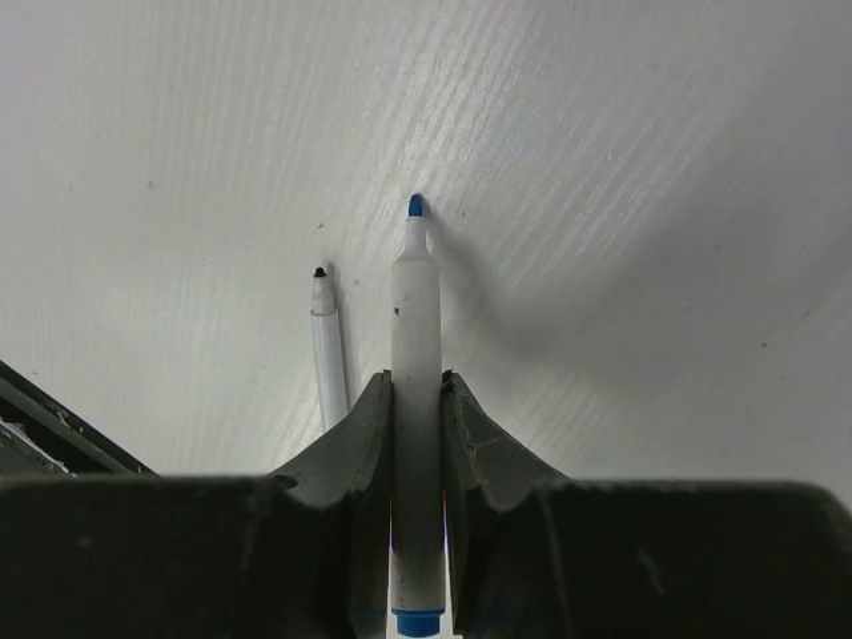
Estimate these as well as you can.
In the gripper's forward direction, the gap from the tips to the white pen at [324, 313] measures 2.6 cm.
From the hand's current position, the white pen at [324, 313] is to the left.
